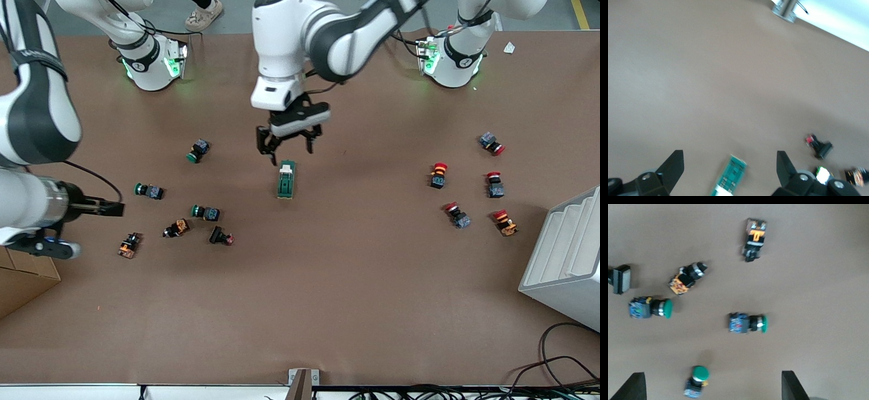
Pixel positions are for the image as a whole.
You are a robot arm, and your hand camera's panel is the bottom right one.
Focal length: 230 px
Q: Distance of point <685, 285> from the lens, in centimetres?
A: The camera is 43.1cm from point <685, 285>.
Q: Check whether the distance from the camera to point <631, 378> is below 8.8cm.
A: no
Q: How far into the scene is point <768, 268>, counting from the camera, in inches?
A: 18.1in or so.
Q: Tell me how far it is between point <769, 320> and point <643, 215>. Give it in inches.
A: approx 12.9in
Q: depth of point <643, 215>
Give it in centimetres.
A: It's 39.3cm away.
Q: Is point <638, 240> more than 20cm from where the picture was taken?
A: yes
